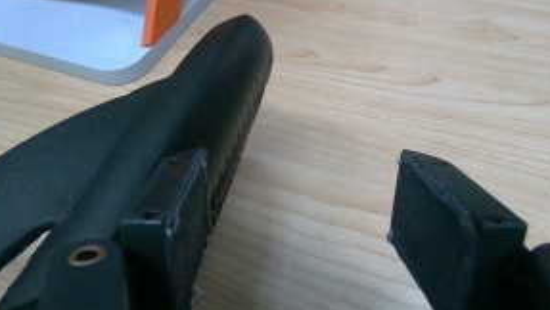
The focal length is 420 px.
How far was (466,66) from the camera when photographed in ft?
0.905

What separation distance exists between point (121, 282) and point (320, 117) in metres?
0.198

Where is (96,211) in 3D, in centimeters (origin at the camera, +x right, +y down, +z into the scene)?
(-4.1, 1.3, 9.4)

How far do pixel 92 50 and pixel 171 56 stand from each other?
52 millimetres

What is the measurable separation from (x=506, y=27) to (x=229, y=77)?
23.9 cm

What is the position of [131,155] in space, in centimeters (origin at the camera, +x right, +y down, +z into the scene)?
(-3.7, 0.0, 10.7)

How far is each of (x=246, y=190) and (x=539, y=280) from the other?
16.0 centimetres

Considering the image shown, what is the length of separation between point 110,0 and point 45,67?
2.98 inches

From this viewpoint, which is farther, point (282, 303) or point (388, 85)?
point (388, 85)

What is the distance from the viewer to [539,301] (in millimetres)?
62

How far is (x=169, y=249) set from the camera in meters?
0.070

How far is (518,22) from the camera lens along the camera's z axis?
307 millimetres

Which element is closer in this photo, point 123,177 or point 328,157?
point 123,177

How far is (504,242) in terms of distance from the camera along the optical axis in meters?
0.070

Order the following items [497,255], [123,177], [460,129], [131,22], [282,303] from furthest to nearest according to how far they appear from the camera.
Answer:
[131,22], [460,129], [282,303], [123,177], [497,255]

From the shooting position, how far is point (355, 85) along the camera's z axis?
0.266m

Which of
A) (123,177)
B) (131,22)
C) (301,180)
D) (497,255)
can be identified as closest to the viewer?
(497,255)

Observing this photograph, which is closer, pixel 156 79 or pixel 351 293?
pixel 351 293

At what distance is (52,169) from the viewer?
0.163 meters

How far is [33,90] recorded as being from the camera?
0.874ft

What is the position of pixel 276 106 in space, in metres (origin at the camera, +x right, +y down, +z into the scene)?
(0.001, -0.029, 0.254)

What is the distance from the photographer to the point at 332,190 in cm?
21.4
